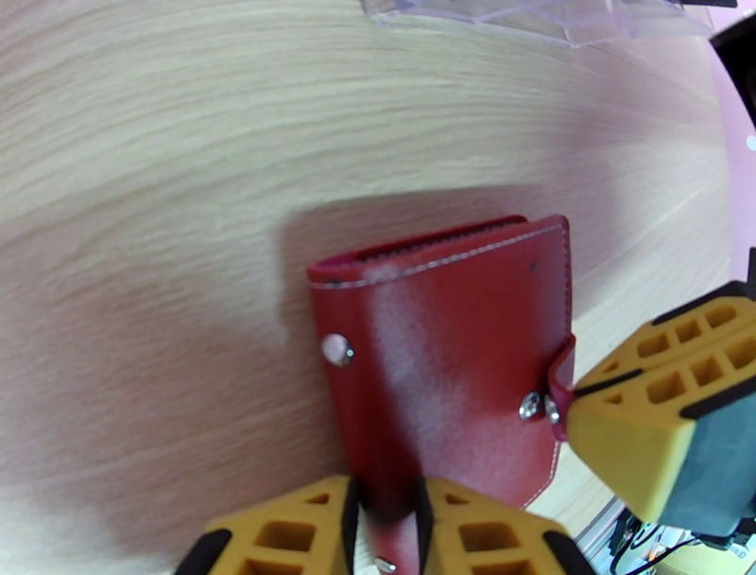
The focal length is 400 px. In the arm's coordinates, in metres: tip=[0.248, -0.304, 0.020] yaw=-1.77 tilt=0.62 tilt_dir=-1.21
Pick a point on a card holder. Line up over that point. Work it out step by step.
Card holder: pixel (445, 360)
Where the gripper would land: (389, 489)
Offset right in the image ≈ 0.012 m
Offset up in the image ≈ 0.034 m
Image right, in the arm's axes = (cos(yaw), sin(yaw)) = (cos(-1.77), sin(-1.77)) = (-0.198, -0.980)
Image up, in the arm's axes = (-sin(yaw), cos(yaw)) = (0.980, -0.198)
Move = offset right × image right + offset up × image up = 0.012 × (-0.198, -0.980) + 0.034 × (0.980, -0.198) = (0.031, -0.018) m
Target = tip + move = (0.248, -0.304) + (0.031, -0.018) = (0.279, -0.322) m
Length of the move = √(0.031² + (-0.018)²) = 0.036 m
Lined up before moving (within 0.02 m)? 0.036 ≥ 0.02, so no
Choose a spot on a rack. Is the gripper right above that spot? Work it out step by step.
Rack: pixel (530, 14)
Where the gripper would land: (389, 489)
Offset right in the image ≈ 0.065 m
Offset up in the image ≈ 0.144 m
Image right, in the arm's axes = (cos(yaw), sin(yaw)) = (cos(-1.77), sin(-1.77)) = (-0.198, -0.980)
Image up, in the arm's axes = (-sin(yaw), cos(yaw)) = (0.980, -0.198)
Move = offset right × image right + offset up × image up = 0.065 × (-0.198, -0.980) + 0.144 × (0.980, -0.198) = (0.128, -0.092) m
Target = tip + move = (0.248, -0.304) + (0.128, -0.092) = (0.376, -0.396) m
Length of the move = √(0.128² + (-0.092)²) = 0.158 m
Lined up (within 0.02 m)? 0.158 ≥ 0.02, so no
